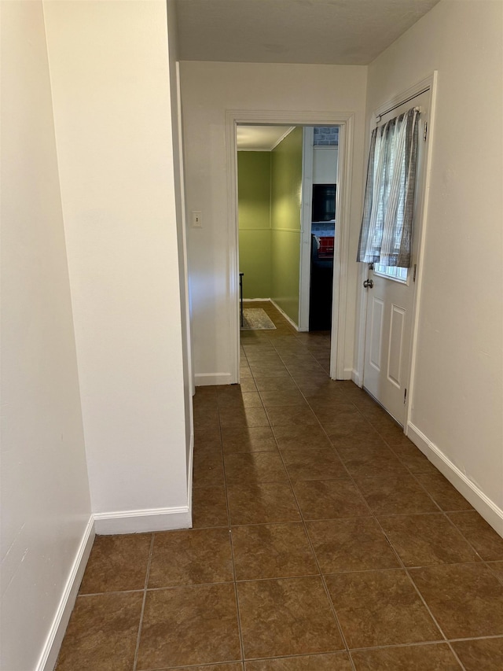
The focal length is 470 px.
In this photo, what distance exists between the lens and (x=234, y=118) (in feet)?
11.2

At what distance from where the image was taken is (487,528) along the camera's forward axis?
2.06 meters

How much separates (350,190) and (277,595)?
2.86 m

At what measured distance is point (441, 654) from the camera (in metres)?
1.47

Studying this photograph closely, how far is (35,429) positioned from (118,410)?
1.79ft

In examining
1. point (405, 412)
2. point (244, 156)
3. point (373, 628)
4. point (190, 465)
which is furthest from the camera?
point (244, 156)

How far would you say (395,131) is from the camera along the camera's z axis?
2871 mm

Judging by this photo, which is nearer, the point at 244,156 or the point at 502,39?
the point at 502,39

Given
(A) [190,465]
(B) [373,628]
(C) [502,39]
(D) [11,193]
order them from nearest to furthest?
1. (D) [11,193]
2. (B) [373,628]
3. (C) [502,39]
4. (A) [190,465]

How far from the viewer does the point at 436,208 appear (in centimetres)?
250

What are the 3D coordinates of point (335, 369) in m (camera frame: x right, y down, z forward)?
(0.70, 0.28, 3.96)

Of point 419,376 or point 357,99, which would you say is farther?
point 357,99

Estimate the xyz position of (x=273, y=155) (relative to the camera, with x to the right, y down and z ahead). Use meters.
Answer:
(0.35, -2.83, 7.43)

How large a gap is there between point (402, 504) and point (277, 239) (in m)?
5.51

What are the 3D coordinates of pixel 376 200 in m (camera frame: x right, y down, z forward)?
(0.83, -0.90, 3.15)

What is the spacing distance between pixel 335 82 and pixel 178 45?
1246 millimetres

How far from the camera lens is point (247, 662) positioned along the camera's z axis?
56.9 inches

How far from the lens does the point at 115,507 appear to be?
2.02 metres

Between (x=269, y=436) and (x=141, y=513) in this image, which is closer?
(x=141, y=513)

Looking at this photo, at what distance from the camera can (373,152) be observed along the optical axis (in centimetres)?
320

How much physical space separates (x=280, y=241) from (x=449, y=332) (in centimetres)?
474

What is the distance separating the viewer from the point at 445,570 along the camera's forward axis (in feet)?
5.97

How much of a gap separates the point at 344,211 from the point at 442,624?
2.80m
